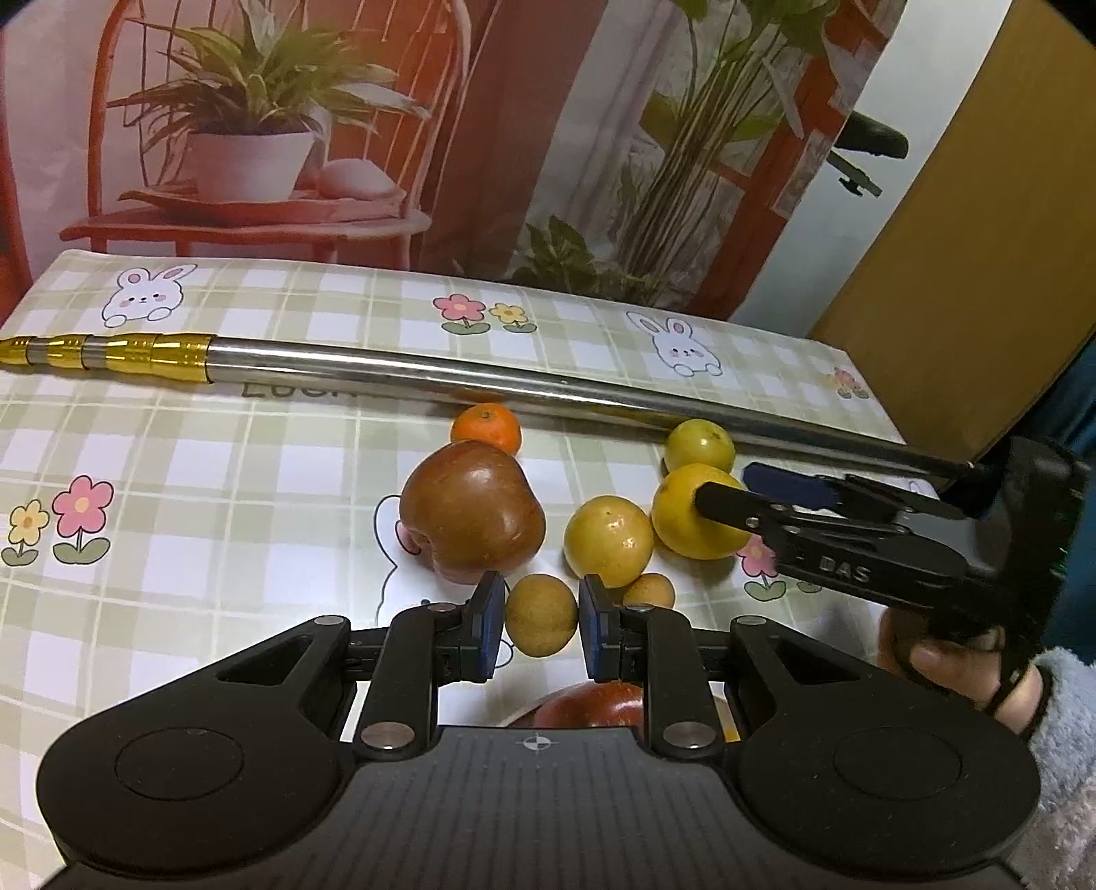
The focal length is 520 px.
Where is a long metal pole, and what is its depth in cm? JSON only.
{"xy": [180, 357], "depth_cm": 24.8}
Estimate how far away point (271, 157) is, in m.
0.415
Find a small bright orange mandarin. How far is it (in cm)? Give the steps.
Location: (488, 422)
Edge pixels: (456, 418), (521, 433)
Apparent size = √((521 − 456)² + (433 − 418)²) = 67 px
Real size ≈ 3.7 cm
Distance = focal length × real size ÷ apparent size = 520 × 3.7 ÷ 67 = 28.7 cm
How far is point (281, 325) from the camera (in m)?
0.318
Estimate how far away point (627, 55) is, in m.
0.417
